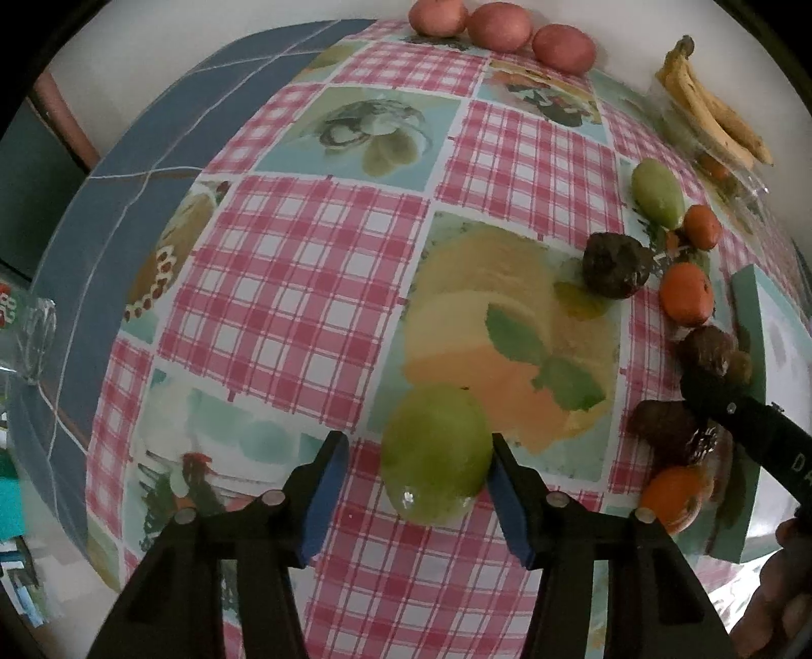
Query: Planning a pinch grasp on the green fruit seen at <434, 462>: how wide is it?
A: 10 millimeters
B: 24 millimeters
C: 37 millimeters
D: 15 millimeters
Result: C
